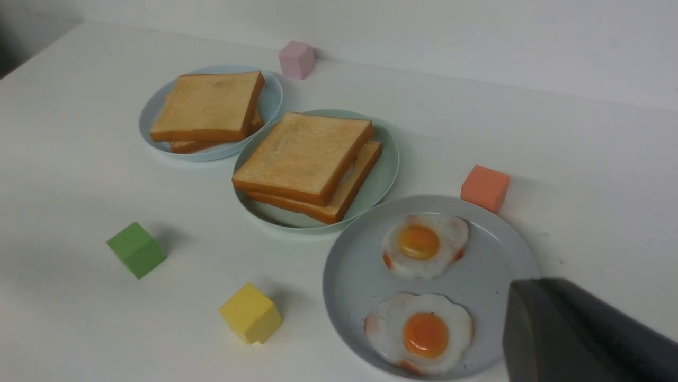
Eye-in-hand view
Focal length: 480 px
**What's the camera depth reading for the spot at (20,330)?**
45.6 cm

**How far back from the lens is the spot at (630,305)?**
40.1 cm

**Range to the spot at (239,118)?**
57.6 cm

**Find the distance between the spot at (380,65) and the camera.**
67.5 cm

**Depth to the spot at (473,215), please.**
46.6 cm

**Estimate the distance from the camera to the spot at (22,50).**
107.5 cm

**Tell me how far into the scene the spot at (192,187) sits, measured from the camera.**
55.8 cm

